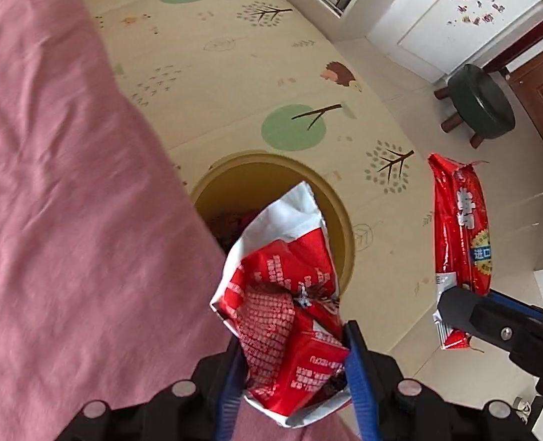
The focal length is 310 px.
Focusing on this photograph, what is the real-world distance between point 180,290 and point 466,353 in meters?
1.093

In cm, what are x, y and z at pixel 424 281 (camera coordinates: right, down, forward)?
(47.3, 18.3, 85.4)

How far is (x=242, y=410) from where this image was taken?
0.544 feet

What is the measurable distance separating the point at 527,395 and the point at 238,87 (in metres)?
1.790

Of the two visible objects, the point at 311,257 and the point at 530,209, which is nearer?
the point at 311,257

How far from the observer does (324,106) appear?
36.98 inches

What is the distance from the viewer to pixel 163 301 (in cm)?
17.5

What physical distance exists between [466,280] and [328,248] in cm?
7.5

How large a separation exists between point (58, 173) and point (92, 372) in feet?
0.435

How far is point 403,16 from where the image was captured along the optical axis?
963 millimetres

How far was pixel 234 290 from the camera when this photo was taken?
100 mm

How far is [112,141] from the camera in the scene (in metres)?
0.201

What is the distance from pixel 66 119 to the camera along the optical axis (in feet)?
0.624

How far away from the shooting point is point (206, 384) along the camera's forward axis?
0.079 meters

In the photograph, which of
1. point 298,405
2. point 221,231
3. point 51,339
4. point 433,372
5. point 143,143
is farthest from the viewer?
point 433,372

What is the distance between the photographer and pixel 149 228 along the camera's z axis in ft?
0.623

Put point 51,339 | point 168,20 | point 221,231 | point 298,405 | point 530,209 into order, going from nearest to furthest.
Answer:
point 298,405, point 51,339, point 221,231, point 168,20, point 530,209

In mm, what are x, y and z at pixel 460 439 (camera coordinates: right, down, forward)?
(48, 54, 52)

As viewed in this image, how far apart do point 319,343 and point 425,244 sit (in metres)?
0.932

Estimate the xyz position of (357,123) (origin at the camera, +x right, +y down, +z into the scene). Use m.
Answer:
(0.278, -0.330, 0.960)

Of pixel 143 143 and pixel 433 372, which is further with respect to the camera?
pixel 433 372

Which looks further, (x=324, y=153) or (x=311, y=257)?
(x=324, y=153)

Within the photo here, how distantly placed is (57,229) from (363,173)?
2.822ft
